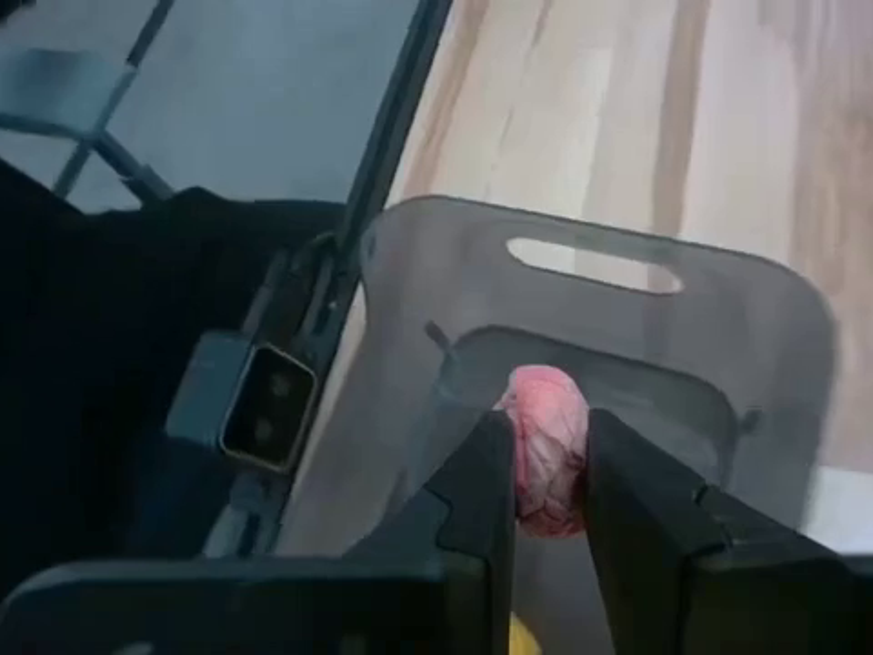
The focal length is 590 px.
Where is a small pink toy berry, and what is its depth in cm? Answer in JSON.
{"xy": [542, 450], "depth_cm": 9.6}
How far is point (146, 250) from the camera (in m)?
0.610
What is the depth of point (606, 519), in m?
0.084
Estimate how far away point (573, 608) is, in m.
0.206
